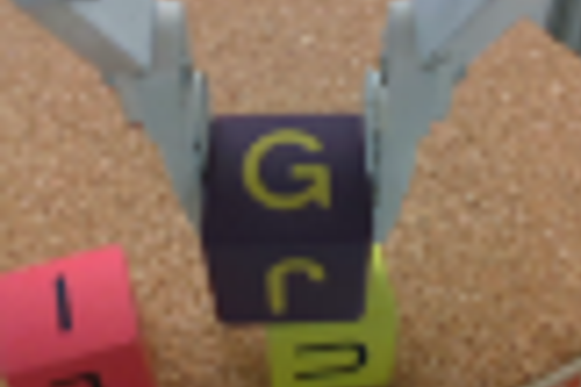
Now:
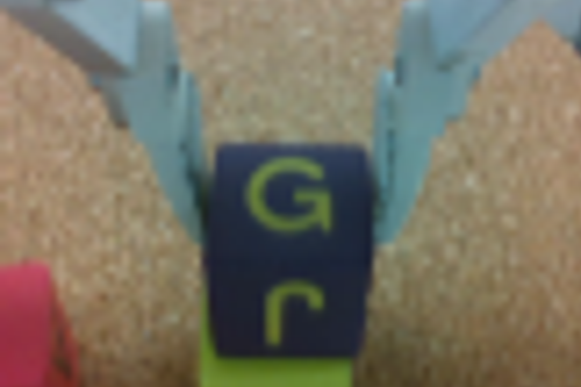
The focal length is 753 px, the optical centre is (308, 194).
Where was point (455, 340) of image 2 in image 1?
[478, 289]
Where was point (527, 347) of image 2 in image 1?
[541, 289]
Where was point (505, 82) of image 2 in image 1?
[493, 70]
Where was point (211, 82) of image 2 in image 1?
[229, 90]
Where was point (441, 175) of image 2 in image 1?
[447, 153]
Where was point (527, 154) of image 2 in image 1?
[520, 129]
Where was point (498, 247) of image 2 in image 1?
[505, 209]
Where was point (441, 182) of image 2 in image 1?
[447, 159]
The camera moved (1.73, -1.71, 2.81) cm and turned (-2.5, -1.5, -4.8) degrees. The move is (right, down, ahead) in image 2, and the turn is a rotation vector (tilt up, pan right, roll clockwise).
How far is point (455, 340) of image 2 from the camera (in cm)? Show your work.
Same point in image 1: (478, 289)
Lens distortion: small
With the camera's turn undone = (478, 289) rotated by (2.5, 1.5, 4.8) degrees = (491, 271)
Shift in y = 271 - 340 = -69 px
Pixels from centre = 271 - 194 = 77 px
Depth = (focal length × move down - pixels from centre × move ahead) / shift = (753 × (-1.71) - 77 × 2.81) / (-69) = (-1287.63 - 216.37) / (-69) = -1504 / (-69) = 21.8 cm
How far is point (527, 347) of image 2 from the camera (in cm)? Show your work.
Same point in image 1: (541, 289)
Lens distortion: small
With the camera's turn undone = (541, 289) rotated by (2.5, 1.5, 4.8) degrees = (554, 276)
Shift in y = 276 - 347 = -71 px
Pixels from centre = 276 - 194 = 82 px
Depth = (focal length × move down - pixels from centre × move ahead) / shift = (753 × (-1.71) - 82 × 2.81) / (-71) = (-1287.63 - 230.42) / (-71) = -1518.05 / (-71) = 21.4 cm
